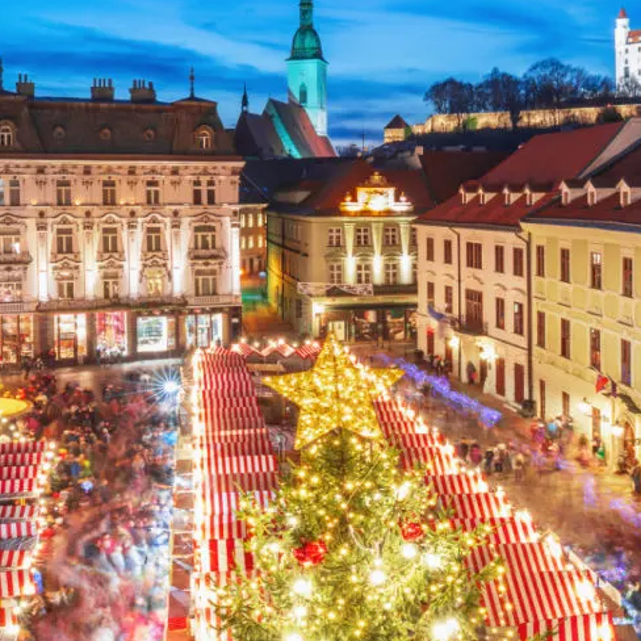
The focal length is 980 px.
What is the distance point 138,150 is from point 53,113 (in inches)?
185

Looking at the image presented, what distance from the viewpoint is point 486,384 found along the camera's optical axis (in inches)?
1635

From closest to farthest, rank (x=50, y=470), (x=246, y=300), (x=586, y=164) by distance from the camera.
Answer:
(x=50, y=470)
(x=586, y=164)
(x=246, y=300)

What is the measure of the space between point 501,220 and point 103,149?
2199 centimetres

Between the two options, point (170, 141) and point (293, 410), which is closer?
point (293, 410)

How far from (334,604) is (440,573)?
3.57 feet

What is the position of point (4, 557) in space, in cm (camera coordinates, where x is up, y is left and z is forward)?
(-447, 596, 1829)

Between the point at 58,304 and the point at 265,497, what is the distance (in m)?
32.5

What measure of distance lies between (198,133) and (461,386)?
20448mm

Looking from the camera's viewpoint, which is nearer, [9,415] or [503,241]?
[9,415]

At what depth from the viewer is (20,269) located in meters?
48.7

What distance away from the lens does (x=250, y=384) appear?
29.5 meters

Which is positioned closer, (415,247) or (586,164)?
(586,164)

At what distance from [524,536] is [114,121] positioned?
3910 cm

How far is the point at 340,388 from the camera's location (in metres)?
13.1

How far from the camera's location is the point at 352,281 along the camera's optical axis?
182 ft

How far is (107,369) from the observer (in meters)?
47.8

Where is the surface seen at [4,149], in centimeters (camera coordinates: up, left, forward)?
(855, 1576, 4820)

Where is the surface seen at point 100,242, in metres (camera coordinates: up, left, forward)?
(4.06, 11.43, 50.37)

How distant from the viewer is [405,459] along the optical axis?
22.4 metres

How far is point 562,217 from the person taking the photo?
33.5 metres

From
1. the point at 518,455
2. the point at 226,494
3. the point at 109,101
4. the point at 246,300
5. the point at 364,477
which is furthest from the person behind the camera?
the point at 246,300

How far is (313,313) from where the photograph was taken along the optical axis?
55.1 meters
